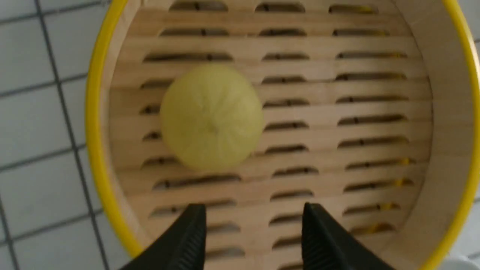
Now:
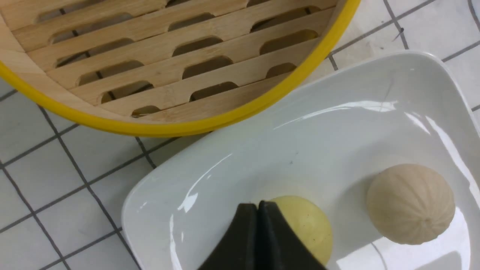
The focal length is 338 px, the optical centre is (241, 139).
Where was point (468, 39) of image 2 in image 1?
out of view
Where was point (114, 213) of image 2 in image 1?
out of view
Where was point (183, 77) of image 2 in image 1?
[273, 247]
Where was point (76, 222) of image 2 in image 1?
out of view
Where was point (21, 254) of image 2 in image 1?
out of view
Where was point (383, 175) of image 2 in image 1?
out of view
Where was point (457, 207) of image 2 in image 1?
out of view
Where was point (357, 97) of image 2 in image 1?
out of view
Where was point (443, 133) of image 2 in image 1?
out of view
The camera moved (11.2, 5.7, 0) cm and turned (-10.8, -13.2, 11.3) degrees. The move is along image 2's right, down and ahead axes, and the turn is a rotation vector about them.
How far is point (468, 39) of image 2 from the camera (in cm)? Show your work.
In image 1: out of view, so can't triangulate
Depth by eye ≈ 24.0 cm
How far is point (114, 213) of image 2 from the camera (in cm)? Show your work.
In image 1: out of view, so can't triangulate
Depth by eye ≈ 25.1 cm
